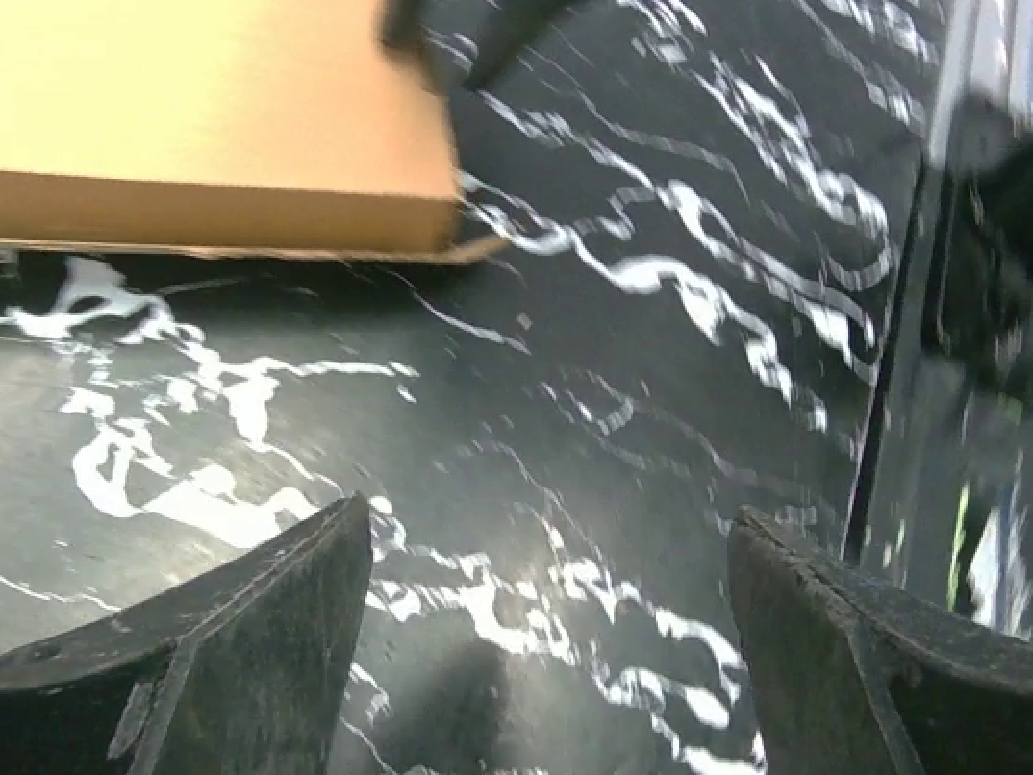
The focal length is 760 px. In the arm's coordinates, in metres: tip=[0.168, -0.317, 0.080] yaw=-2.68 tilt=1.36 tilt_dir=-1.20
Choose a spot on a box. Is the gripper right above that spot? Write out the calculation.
Box: pixel (193, 108)
Going straight down, the gripper lands at: (453, 601)
Offset right in the image ≈ -0.088 m
Offset up in the image ≈ 0.112 m
Image right, in the arm's axes = (cos(yaw), sin(yaw)) = (cos(-2.68), sin(-2.68)) = (-0.895, -0.445)
Image up, in the arm's axes = (-sin(yaw), cos(yaw)) = (0.445, -0.895)
Move = offset right · image right + offset up · image up = -0.088 · (-0.895, -0.445) + 0.112 · (0.445, -0.895) = (0.129, -0.061) m
Goal = tip + move = (0.168, -0.317) + (0.129, -0.061) = (0.297, -0.378) m
Distance to move = √(0.129² + (-0.061)²) = 0.143 m
Lined up (within 0.02 m)? 0.143 ≥ 0.02, so no
